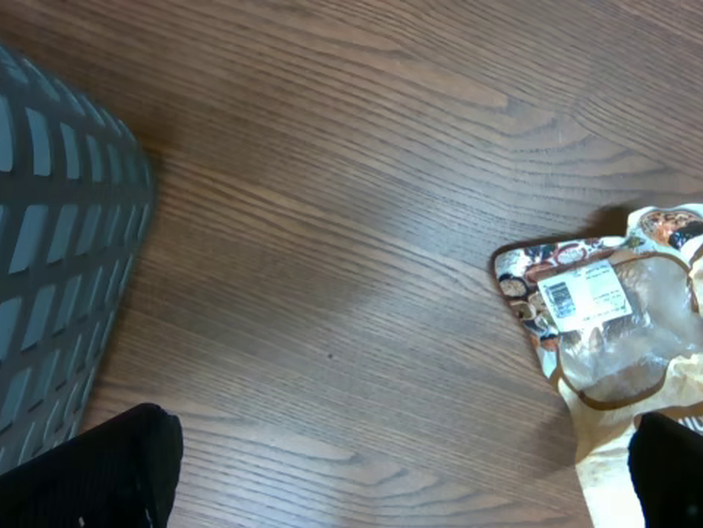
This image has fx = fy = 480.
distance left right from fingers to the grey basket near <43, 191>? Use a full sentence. Relative to the jaws, the side-to-side position of the grey basket near <43, 191> is 4.9 in left.
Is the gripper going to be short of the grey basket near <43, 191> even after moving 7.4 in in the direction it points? no
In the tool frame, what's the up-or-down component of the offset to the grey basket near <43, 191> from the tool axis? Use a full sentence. Seen from the wrist camera, the grey basket near <43, 191> sits off the gripper axis vertically, at 0.9 in up.
